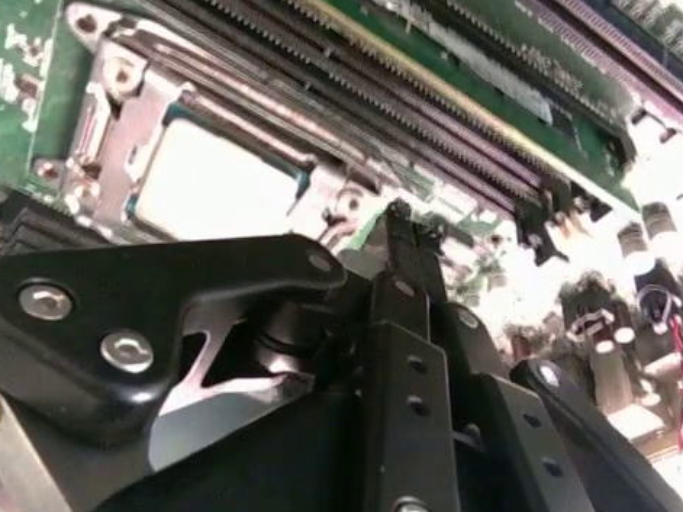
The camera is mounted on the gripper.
- Measured from the camera, is pixel (123, 292) farther than pixel (451, 248)? Return a boolean.
- false
- What's the distance to pixel (445, 99) from the camera position?
- about 14.4 cm
- Quick one: depth of pixel (232, 261)?
- about 10.1 cm
- Measure pixel (682, 141) to pixel (560, 105), straight line.
- about 3.6 cm
- From the camera, how far is pixel (560, 105)?
- about 13.4 cm
- From the camera, how far is pixel (682, 141)?
- about 14.2 cm
- Pixel (73, 48) — depth?
- about 15.1 cm
- Not the pixel distance, the real one: how far is pixel (232, 261) from pixel (73, 48)?
- about 9.0 cm
